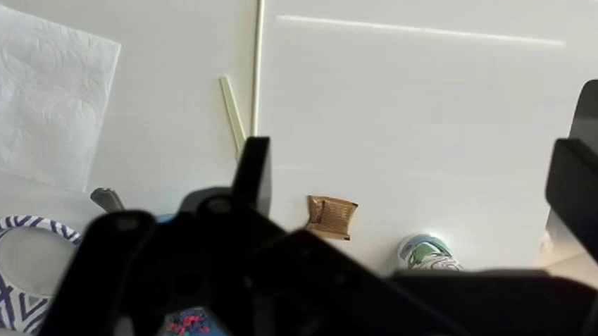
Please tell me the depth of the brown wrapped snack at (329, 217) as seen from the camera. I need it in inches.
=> About 23.4 inches.
